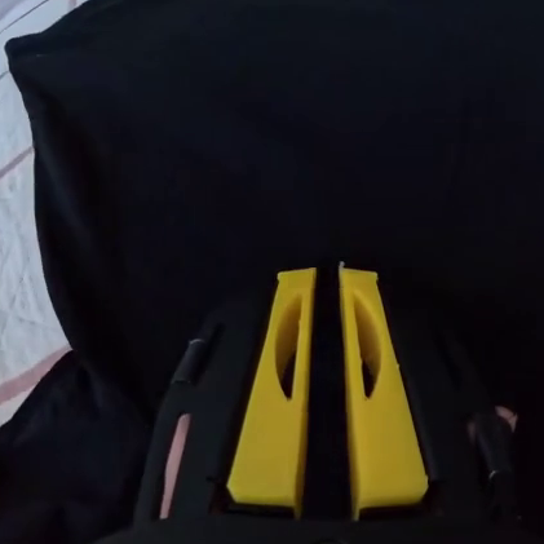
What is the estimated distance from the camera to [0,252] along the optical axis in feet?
0.761

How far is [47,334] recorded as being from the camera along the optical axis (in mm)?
198

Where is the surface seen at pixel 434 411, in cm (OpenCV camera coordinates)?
(3.5, 3.1, 7.1)

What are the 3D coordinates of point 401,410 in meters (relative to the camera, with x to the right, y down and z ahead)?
(0.028, 0.031, 0.073)

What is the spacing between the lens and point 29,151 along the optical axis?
0.267 meters

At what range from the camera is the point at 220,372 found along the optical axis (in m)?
0.086

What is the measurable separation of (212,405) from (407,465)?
0.044 meters

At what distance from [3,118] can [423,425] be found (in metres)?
0.435

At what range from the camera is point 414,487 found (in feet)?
0.191

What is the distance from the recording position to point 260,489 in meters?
0.062

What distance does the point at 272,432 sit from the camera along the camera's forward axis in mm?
72

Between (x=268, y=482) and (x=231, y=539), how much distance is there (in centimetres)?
1.5

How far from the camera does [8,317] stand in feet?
0.685

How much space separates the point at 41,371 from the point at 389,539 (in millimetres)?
212

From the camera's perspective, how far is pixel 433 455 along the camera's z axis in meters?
0.063

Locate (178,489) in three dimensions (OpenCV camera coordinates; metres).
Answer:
(-0.019, 0.042, 0.062)
